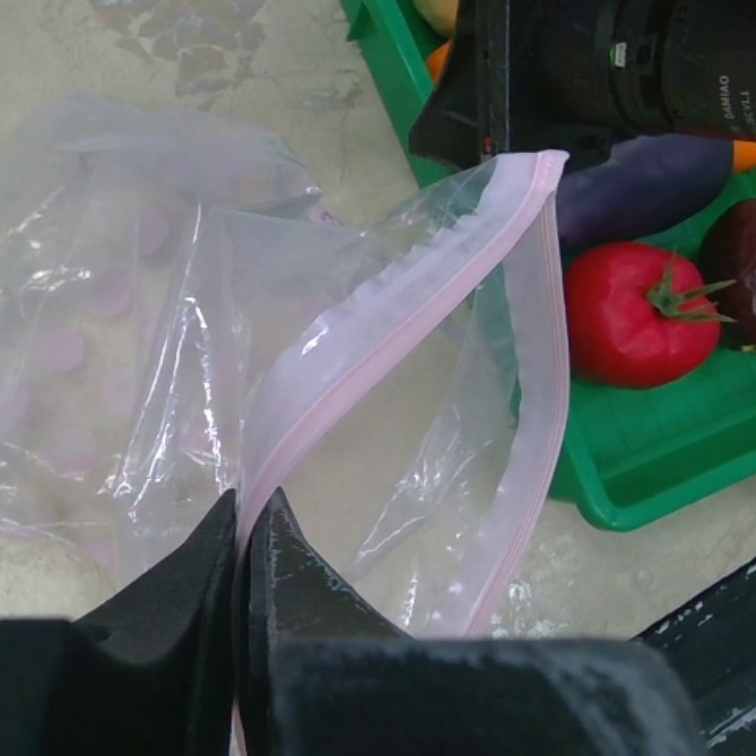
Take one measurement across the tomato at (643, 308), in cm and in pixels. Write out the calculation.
True span ~ 7.4 cm
Opposite edges: (633, 388), (651, 246)
Span in pixels = sqrt((651 - 633)**2 + (388 - 246)**2) = 143 px
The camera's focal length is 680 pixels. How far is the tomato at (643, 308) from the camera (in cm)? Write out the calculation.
Depth = focal length * true span / span in pixels = 680 * 7.4 / 143 = 35.2 cm
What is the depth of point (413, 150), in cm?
34.4
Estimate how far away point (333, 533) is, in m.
0.355
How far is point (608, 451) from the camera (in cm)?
38.6
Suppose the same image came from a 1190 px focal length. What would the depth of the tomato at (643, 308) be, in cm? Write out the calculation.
Depth = focal length * true span / span in pixels = 1190 * 7.4 / 143 = 61.6 cm
